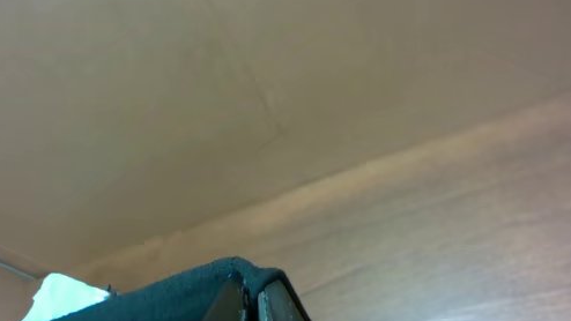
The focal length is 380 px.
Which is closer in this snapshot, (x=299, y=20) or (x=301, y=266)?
(x=299, y=20)

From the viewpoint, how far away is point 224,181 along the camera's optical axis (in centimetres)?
87.8

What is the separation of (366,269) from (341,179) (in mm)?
240

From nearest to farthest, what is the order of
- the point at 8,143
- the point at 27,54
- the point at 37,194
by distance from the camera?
the point at 27,54 < the point at 8,143 < the point at 37,194

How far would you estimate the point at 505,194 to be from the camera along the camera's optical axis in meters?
0.708

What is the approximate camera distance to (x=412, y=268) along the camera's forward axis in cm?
68.1

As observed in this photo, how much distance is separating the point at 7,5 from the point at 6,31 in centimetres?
4.8

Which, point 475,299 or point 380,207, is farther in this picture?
point 380,207

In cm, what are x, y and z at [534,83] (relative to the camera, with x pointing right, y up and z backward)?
(49.5, 15.4, -78.8)

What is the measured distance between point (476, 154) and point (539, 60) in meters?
0.207

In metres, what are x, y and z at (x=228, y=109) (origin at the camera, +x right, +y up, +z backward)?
(-0.115, 0.103, -0.741)

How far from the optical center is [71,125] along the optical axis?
0.713 m

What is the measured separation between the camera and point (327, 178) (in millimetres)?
908

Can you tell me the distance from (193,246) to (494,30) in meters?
0.788

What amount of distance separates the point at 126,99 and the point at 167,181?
0.767ft

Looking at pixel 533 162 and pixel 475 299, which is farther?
pixel 533 162

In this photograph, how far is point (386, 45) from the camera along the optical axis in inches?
27.23

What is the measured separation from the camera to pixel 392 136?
2.773 feet

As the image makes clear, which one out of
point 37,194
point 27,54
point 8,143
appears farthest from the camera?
point 37,194

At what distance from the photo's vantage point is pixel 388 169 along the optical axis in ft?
2.802

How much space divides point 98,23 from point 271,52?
11.61 inches

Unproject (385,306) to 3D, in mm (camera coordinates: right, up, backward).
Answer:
(167, -247, -652)

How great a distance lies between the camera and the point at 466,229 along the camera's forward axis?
0.692 metres
